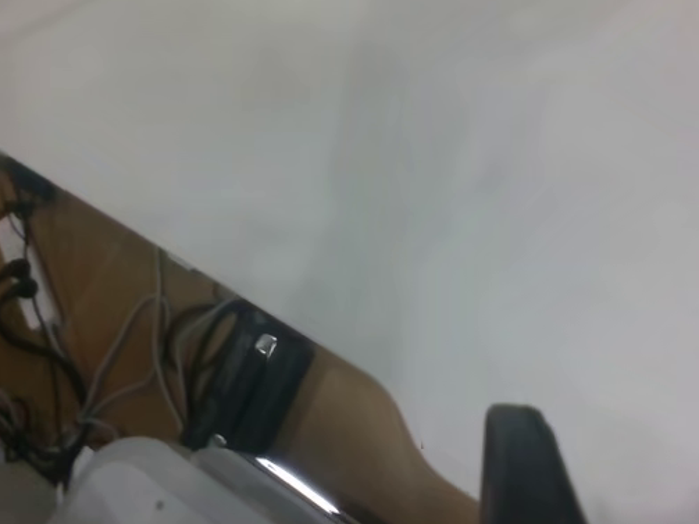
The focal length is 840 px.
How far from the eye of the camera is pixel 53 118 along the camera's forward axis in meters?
0.568

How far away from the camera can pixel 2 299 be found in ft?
5.445

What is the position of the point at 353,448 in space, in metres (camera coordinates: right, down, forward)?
(0.007, 0.306, 1.392)

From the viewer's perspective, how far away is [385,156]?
1.610 feet

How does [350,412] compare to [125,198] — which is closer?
[125,198]

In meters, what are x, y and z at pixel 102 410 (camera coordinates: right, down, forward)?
(-0.453, 0.273, 1.543)

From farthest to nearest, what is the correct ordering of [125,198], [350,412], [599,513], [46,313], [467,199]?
[46,313] > [350,412] > [125,198] > [467,199] > [599,513]

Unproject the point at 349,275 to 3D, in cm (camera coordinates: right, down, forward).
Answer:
(0.0, 0.8, 47.9)

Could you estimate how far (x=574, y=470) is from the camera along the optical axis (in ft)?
1.377

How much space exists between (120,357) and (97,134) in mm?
1069

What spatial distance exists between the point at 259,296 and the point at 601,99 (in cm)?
21.9

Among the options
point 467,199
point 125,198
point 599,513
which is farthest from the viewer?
point 125,198

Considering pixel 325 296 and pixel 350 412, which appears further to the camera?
pixel 350 412

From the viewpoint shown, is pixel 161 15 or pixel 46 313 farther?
pixel 46 313

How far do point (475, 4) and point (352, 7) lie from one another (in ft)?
0.251

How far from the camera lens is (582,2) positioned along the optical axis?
480 mm

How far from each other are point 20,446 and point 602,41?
4.188 ft

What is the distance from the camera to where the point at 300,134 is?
20.09 inches

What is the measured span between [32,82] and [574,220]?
37.6 centimetres

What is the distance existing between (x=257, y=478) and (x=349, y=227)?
61.8cm

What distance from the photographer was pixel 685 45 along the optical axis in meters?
0.457

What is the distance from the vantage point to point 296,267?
1.604 feet

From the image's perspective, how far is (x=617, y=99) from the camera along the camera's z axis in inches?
18.11
